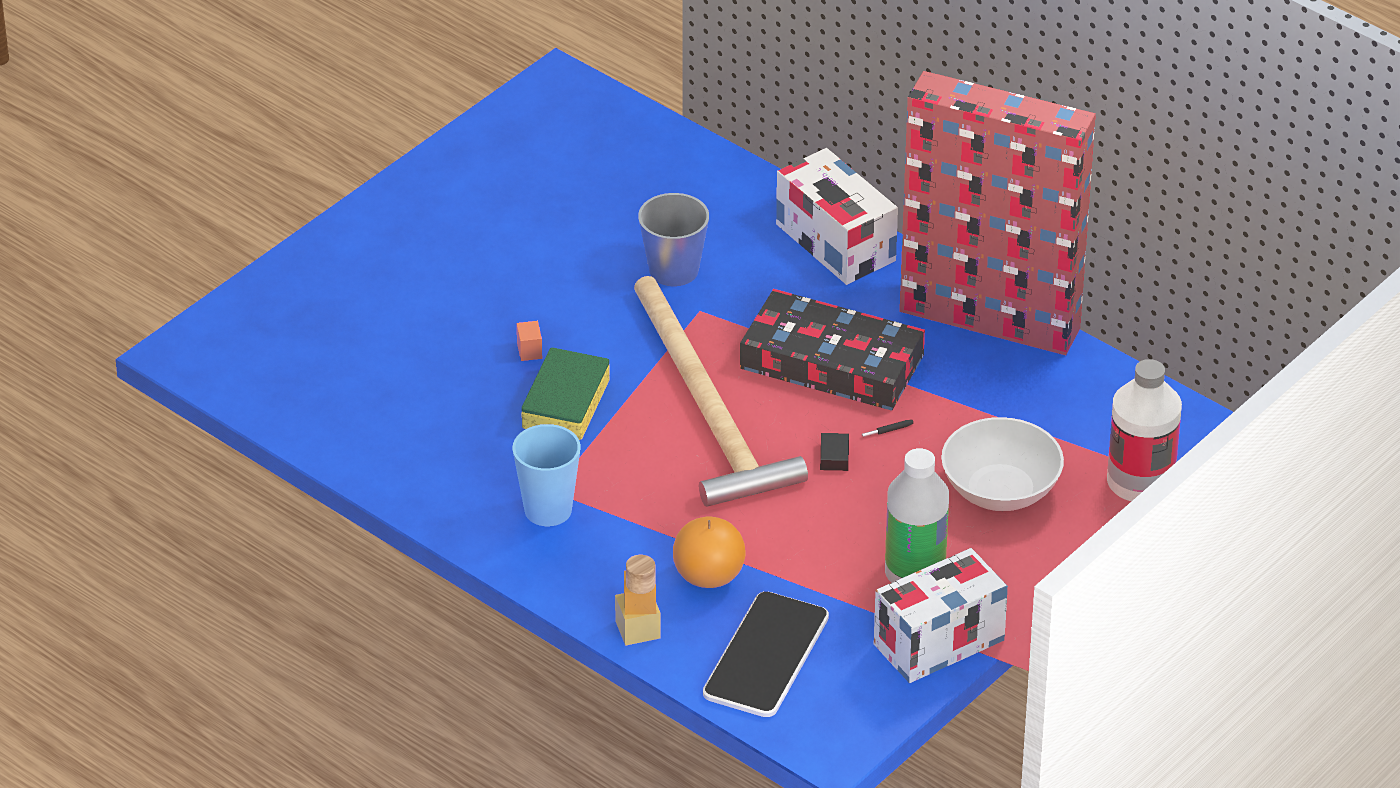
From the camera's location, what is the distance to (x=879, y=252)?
5274 mm

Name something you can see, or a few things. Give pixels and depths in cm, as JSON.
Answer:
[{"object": "phone", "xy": [765, 654], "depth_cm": 484.5}, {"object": "box", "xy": [836, 216], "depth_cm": 523.7}]

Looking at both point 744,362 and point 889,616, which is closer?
point 889,616

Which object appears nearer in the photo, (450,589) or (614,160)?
(614,160)

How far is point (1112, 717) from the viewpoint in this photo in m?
4.519

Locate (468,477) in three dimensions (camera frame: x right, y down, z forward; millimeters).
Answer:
(-239, 86, 5046)

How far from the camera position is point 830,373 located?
5122 millimetres

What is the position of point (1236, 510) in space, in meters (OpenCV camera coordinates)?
(0.497, 0.108, 4.529)

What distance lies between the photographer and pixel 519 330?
5.172 meters

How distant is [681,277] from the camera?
526.0 centimetres

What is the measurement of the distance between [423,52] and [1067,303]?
5.809ft

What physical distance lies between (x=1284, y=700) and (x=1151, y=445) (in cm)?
30.7

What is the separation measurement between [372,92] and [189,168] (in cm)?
28.6

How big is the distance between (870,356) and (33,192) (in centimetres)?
172.4

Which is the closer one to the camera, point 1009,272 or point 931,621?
point 931,621

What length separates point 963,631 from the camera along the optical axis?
4823mm

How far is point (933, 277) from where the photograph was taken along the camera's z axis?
5188 millimetres

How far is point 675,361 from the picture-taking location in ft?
16.920
